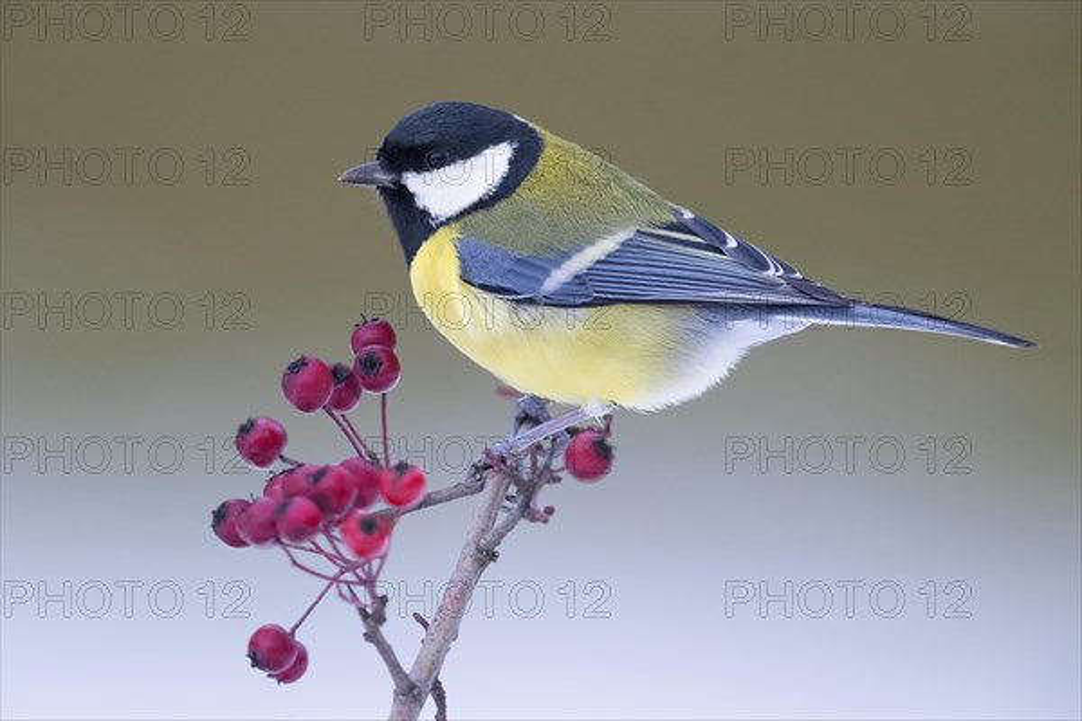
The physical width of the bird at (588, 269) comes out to 5.5 cm.
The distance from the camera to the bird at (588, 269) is 37.2 cm.
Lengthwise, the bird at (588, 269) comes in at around 13.5 cm.
